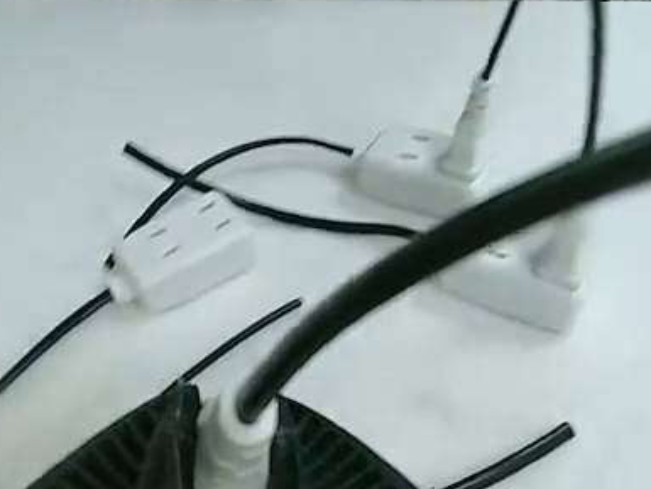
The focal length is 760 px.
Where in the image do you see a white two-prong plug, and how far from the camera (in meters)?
(227, 484), 0.121 meters

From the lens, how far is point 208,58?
16.48 inches

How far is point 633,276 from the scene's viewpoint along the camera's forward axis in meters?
0.290

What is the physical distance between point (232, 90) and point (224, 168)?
6.2 centimetres

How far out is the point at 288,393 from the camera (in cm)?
25.8

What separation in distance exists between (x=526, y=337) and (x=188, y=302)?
12.5 centimetres

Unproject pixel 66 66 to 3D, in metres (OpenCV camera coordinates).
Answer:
(-0.144, -0.099, 0.423)

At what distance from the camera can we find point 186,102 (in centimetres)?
38.9

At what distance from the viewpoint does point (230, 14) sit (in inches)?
17.80

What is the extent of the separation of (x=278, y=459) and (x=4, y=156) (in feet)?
0.982

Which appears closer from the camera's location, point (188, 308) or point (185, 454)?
point (185, 454)

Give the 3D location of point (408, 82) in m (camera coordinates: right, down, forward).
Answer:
(0.040, -0.080, 0.390)

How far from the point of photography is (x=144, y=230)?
11.41 inches

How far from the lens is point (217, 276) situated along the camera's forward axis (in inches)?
11.35

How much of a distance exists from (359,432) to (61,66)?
286 millimetres

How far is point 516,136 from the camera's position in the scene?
1.156 ft

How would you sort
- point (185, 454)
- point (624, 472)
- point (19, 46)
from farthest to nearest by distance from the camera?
point (19, 46), point (624, 472), point (185, 454)

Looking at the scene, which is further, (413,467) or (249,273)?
(249,273)
